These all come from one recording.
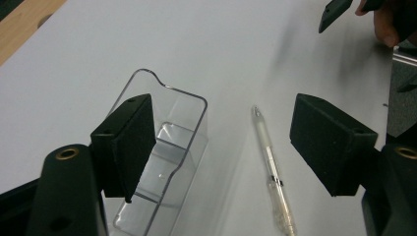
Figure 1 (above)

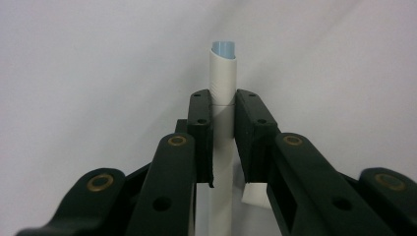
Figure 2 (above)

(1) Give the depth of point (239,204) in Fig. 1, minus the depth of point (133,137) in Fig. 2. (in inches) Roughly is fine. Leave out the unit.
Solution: 3
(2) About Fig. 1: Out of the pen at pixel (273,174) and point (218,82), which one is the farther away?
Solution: point (218,82)
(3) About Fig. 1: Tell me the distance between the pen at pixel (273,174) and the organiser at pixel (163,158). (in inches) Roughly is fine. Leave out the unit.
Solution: 5
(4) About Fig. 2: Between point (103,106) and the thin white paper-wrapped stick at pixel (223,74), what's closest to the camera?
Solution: thin white paper-wrapped stick at pixel (223,74)
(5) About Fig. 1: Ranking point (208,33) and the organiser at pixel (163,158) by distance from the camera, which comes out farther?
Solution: point (208,33)
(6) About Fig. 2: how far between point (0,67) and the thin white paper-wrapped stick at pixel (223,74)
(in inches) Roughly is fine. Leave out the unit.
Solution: 7
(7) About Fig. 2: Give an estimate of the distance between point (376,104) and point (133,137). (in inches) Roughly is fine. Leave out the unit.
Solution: 6
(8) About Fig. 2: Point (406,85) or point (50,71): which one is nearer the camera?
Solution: point (406,85)
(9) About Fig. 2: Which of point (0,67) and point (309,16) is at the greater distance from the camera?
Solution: point (0,67)
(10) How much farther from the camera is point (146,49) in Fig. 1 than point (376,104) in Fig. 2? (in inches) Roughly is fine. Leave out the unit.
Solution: 7
